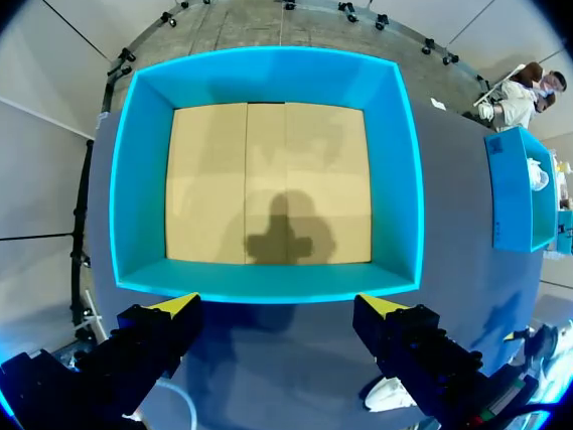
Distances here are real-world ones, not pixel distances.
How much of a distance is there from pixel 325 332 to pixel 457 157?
1.558 feet

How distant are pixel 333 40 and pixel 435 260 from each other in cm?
159.3

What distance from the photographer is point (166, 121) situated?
312 millimetres

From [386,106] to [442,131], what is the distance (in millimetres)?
231

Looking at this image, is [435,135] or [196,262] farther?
[435,135]

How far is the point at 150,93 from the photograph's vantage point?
244 mm

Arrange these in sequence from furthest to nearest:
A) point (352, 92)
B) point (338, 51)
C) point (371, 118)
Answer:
1. point (371, 118)
2. point (352, 92)
3. point (338, 51)

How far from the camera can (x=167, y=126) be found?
1.046 ft

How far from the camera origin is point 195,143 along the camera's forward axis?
33.4cm

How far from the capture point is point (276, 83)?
28.2cm

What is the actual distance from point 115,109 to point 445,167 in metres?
1.907

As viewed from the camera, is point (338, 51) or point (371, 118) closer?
point (338, 51)

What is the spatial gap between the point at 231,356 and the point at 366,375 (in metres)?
0.294

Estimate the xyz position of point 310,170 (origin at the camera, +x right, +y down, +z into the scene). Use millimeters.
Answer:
(40, -73, 344)

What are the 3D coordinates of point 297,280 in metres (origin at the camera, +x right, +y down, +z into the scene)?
(0.014, 0.082, 0.259)

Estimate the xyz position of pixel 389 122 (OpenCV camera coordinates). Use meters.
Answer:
(0.149, -0.133, 0.261)

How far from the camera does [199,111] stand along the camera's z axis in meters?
0.334

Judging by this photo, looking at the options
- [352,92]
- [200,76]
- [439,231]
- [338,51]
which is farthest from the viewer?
[439,231]

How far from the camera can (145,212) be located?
0.271m

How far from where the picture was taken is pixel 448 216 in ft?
1.174

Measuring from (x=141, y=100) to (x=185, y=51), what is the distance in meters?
1.460

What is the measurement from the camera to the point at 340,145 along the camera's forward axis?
345 millimetres

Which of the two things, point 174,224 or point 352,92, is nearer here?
point 352,92
